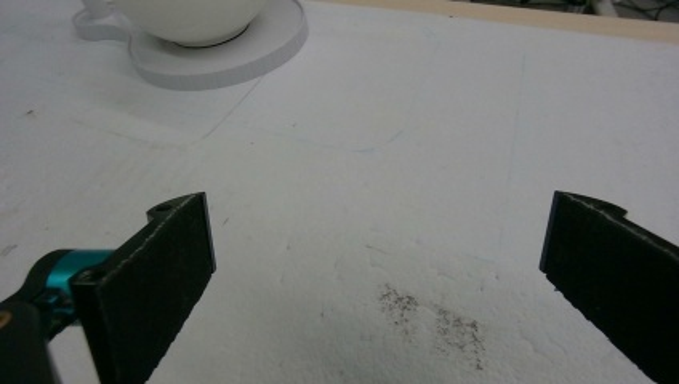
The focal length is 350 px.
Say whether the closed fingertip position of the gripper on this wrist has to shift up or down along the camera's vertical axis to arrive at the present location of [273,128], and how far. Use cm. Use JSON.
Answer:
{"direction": "up", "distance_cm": 5.2}

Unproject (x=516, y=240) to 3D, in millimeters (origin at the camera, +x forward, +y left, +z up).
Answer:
(186, -95, -26)

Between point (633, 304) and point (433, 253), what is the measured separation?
11.7 cm

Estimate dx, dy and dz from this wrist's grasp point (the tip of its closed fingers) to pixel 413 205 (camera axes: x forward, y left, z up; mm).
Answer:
(92, -35, -2)

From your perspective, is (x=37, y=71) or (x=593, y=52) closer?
(x=593, y=52)

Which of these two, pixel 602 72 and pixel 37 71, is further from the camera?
pixel 37 71

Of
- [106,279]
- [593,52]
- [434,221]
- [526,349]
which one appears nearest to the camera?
[106,279]

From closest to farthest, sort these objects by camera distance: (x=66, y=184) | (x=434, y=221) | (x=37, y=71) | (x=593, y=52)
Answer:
(x=434, y=221), (x=66, y=184), (x=593, y=52), (x=37, y=71)

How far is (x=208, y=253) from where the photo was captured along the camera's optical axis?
0.299ft

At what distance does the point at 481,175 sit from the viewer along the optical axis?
0.216 meters

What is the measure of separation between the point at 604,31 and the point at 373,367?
0.353 metres

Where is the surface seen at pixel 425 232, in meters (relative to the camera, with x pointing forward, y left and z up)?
(0.193, -0.048, -0.023)

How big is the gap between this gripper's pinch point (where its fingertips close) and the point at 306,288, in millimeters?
82

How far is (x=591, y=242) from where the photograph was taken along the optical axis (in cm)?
7.7

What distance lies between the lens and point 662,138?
226 millimetres

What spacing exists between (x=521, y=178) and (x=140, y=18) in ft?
0.985

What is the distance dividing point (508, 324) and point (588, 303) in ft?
0.299

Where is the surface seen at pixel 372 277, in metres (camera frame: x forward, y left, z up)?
(0.178, -0.017, -0.044)

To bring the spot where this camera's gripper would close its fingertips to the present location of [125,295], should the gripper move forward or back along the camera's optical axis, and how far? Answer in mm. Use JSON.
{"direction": "back", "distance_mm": 51}

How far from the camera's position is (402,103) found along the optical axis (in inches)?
10.38

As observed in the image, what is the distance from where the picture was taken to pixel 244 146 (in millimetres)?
245

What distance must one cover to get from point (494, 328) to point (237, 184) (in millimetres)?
165

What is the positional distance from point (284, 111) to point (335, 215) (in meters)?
0.106

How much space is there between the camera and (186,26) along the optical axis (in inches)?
10.63

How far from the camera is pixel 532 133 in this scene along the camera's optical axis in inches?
9.27

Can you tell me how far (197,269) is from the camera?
0.085 metres

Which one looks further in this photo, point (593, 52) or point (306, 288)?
point (593, 52)
